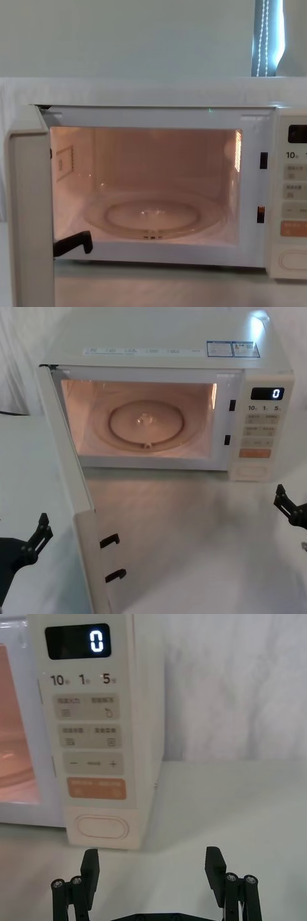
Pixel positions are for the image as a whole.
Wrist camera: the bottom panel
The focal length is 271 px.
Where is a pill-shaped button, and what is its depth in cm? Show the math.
Position in the image: (101, 826)
Edges: (76, 825), (128, 828)
Span in the image = √((128 − 76)² + (828 − 825)²) = 52 px
Physical span ≈ 5.7 cm
Distance from the camera = focal length × physical span / span in the image = 271 × 5.7 / 52 = 29.7 cm
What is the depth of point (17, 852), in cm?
31.1
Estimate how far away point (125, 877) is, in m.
0.27
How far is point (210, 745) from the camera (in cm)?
59.3
